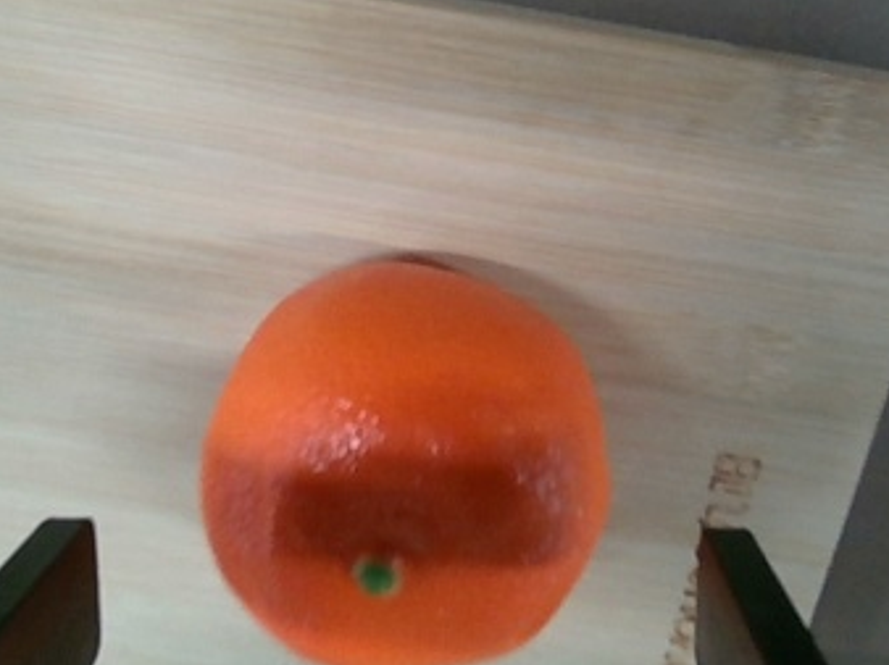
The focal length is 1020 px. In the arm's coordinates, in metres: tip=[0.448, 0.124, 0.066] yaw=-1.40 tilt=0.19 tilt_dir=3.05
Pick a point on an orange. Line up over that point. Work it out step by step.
Orange: pixel (406, 448)
Where the gripper would land: (403, 559)
Error right in the image: about 0.001 m
Error up in the image: about 0.019 m
Image right, in the arm's axes = (cos(yaw), sin(yaw)) = (cos(-1.40), sin(-1.40)) = (0.170, -0.985)
Image up, in the arm's axes = (-sin(yaw), cos(yaw)) = (0.985, 0.170)
Move = error right * image right + error up * image up = 0.001 * (0.170, -0.985) + 0.019 * (0.985, 0.170) = (0.019, 0.002) m
New position = tip + move = (0.448, 0.124) + (0.019, 0.002) = (0.467, 0.126) m
Distance to move = sqrt(0.019^2 + 0.002^2) = 0.019 m
Already lined up (within 0.02 m)? 0.019 < 0.02, so yes
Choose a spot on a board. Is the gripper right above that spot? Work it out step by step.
Board: pixel (9, 180)
Where the gripper would land: (403, 559)
Error right in the image: about -0.085 m
Error up in the image: about 0.053 m
Image right, in the arm's axes = (cos(yaw), sin(yaw)) = (cos(-1.40), sin(-1.40)) = (0.170, -0.985)
Image up, in the arm's axes = (-sin(yaw), cos(yaw)) = (0.985, 0.170)
Move = error right * image right + error up * image up = -0.085 * (0.170, -0.985) + 0.053 * (0.985, 0.170) = (0.038, 0.093) m
New position = tip + move = (0.448, 0.124) + (0.038, 0.093) = (0.486, 0.217) m
Distance to move = sqrt(0.038^2 + 0.093^2) = 0.100 m
Lined up (within 0.02 m)? 0.100 >= 0.02, so no
